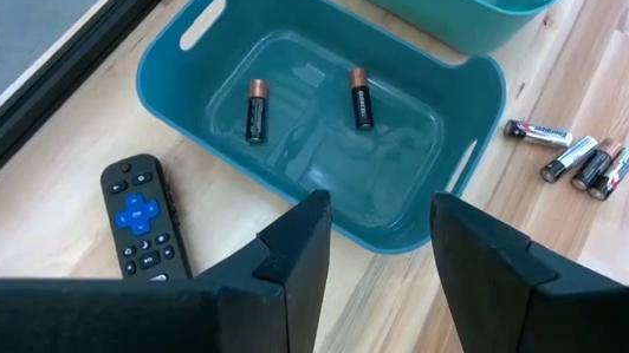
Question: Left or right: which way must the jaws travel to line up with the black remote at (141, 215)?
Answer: Going by the photo, left.

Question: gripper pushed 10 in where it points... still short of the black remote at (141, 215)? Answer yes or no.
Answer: no

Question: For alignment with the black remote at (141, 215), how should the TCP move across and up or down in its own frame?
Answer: You'd move 5.9 in to the left and 3.0 in down.

